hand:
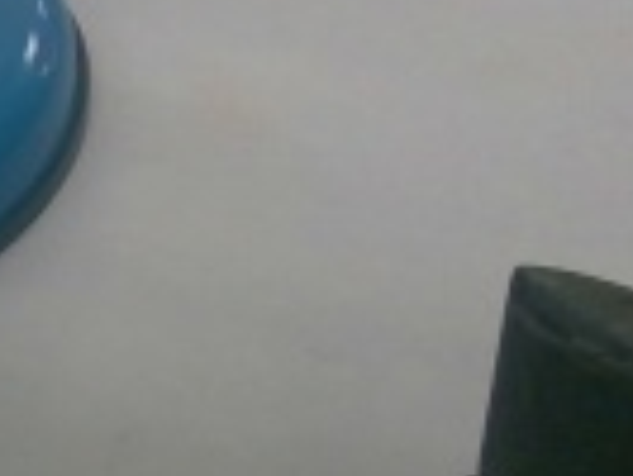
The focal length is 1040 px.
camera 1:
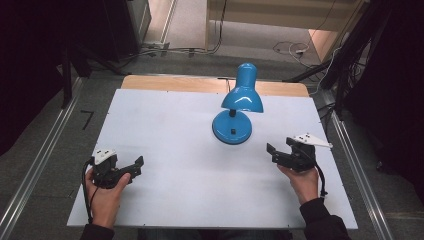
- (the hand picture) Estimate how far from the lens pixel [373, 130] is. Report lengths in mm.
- The distance from the camera to pixel [373, 130] is 252 millimeters.
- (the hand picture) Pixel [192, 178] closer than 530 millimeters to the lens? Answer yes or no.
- Yes.
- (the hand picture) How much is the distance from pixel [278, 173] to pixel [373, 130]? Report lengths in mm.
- Pixel [373, 130] lies at a distance from pixel [278, 173] of about 26 millimeters.
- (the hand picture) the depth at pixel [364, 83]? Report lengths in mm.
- Measured from the camera, pixel [364, 83] is 263 millimeters away.
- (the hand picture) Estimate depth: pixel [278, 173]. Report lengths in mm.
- Pixel [278, 173] appears at a camera distance of 239 millimeters.
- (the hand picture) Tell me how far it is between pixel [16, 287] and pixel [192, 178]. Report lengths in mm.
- Measured in 3D, the distance from pixel [16, 287] to pixel [192, 178] is 49 millimeters.
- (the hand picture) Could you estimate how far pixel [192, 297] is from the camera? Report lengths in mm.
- The range from the camera to pixel [192, 297] is 213 millimeters.
